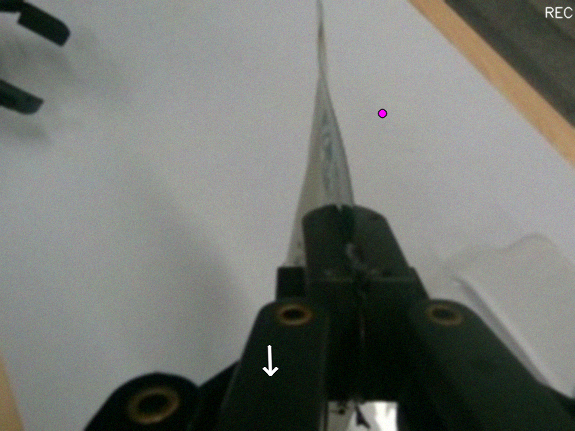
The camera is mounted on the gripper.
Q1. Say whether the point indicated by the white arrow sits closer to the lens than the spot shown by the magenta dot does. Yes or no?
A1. yes

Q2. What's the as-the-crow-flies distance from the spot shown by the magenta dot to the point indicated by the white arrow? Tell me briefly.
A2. Around 406 mm.

